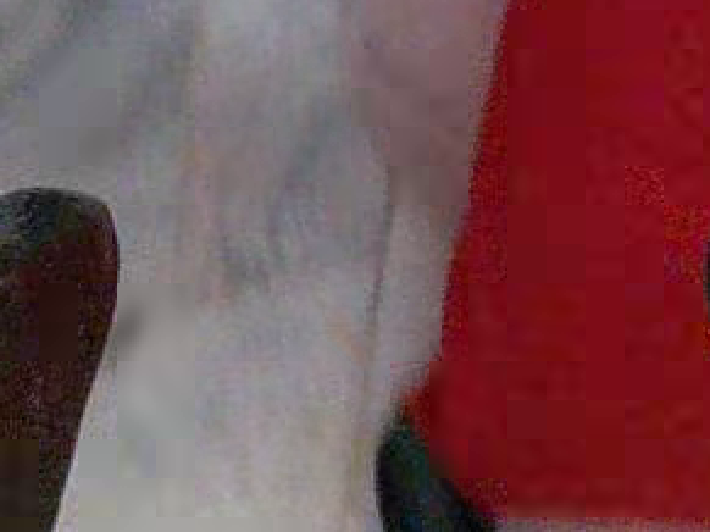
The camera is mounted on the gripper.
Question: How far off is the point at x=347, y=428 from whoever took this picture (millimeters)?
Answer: ~650 millimeters

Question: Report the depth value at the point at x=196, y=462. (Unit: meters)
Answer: ~0.654 meters

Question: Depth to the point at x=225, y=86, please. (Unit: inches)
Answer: ~26.3 inches

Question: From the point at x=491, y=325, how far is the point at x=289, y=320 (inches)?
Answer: ~9.1 inches

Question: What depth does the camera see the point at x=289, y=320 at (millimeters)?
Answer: ~655 millimeters

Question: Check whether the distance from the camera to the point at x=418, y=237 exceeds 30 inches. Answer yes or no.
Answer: no

